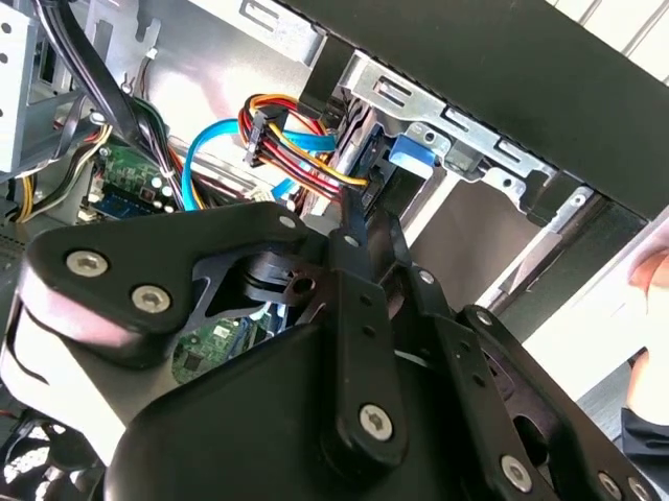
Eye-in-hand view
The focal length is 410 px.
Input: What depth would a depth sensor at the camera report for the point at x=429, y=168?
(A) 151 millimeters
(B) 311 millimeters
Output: A
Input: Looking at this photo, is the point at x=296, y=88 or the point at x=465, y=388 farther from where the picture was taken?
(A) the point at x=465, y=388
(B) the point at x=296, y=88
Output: B
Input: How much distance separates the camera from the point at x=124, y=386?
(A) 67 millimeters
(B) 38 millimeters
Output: A
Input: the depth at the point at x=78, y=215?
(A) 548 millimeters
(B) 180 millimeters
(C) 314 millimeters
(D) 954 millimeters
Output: C
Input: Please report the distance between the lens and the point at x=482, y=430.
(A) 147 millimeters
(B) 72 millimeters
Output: B
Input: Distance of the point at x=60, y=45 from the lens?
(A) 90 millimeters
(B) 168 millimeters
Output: B
